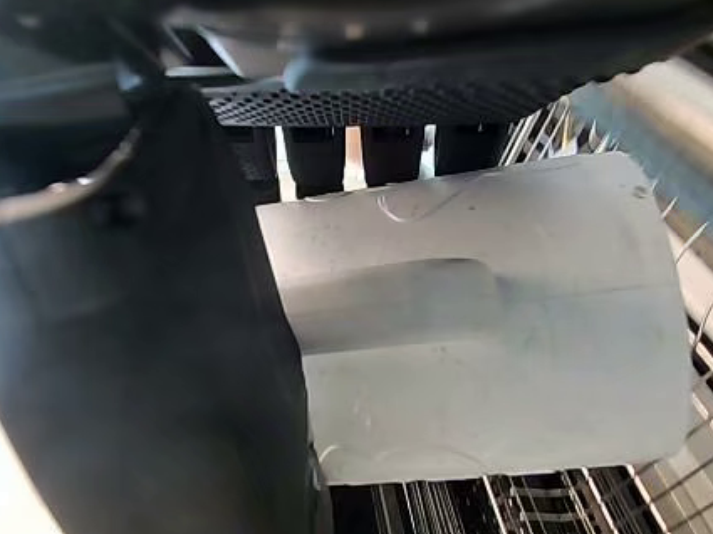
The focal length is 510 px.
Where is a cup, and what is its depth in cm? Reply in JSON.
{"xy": [478, 316], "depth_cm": 8.7}
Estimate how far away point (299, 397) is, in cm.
7.1
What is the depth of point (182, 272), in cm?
5.0
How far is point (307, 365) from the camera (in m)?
0.088
